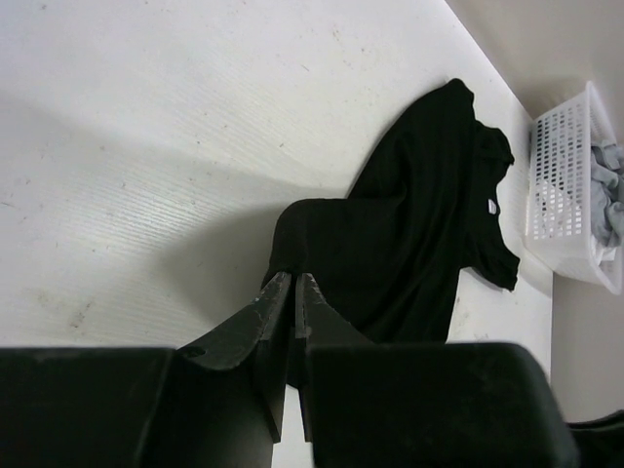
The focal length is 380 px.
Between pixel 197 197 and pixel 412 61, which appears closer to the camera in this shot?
pixel 197 197

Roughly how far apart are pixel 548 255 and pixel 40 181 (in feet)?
2.50

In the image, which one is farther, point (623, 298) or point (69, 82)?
point (623, 298)

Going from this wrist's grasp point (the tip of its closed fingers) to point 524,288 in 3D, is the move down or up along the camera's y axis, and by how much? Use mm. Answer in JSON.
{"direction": "down", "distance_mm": 70}

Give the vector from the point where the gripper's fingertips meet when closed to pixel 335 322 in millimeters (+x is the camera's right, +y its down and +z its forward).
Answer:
(12, 4, -56)

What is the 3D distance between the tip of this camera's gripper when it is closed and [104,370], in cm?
11.7

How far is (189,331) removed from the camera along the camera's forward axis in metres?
0.27

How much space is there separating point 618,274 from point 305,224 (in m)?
0.74

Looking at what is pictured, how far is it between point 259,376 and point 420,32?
54.7 cm

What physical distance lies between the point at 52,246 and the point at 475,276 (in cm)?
51.8

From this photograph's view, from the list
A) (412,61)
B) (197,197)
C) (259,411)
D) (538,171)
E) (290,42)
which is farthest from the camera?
(538,171)

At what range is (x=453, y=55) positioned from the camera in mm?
557

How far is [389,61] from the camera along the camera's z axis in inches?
17.73

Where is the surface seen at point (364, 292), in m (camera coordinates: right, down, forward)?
(0.060, 0.054, 0.383)

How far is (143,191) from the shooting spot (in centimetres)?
25.5

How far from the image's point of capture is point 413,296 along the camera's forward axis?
1.420 ft

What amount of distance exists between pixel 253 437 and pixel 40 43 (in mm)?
261

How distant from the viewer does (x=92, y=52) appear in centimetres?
24.0

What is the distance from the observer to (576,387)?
0.73 meters

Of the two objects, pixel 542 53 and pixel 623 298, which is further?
pixel 623 298

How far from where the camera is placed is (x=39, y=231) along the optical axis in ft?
0.71

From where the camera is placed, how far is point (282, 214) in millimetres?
320

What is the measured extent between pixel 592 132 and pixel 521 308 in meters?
0.40

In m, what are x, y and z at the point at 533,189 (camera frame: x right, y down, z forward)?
(0.426, -0.093, 0.701)

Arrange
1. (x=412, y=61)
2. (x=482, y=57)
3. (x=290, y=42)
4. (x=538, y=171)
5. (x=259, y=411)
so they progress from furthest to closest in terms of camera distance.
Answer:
(x=538, y=171)
(x=482, y=57)
(x=412, y=61)
(x=290, y=42)
(x=259, y=411)

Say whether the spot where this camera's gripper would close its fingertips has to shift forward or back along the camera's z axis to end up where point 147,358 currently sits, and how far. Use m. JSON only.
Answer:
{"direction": "back", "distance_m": 0.116}

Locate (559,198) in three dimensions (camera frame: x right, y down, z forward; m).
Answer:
(0.443, -0.072, 0.655)
